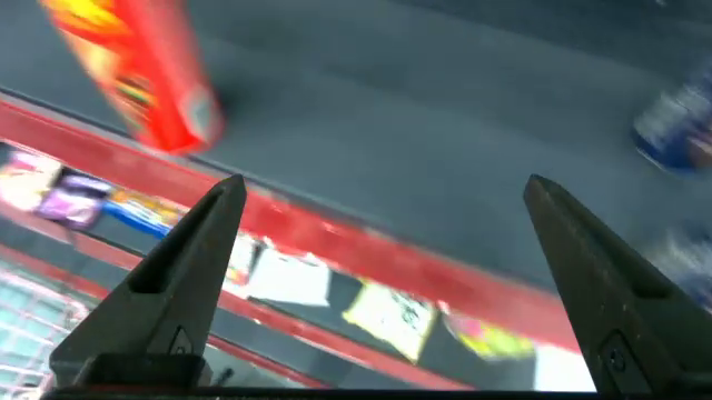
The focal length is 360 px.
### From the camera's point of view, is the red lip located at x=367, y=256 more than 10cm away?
Yep.

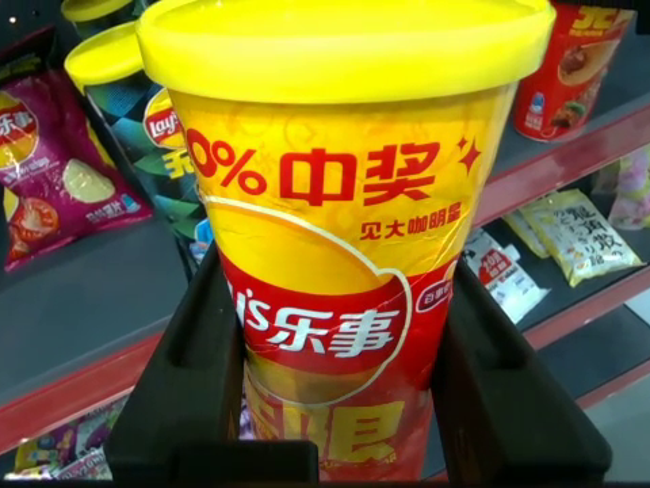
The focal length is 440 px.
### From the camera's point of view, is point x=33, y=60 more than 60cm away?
Nope.

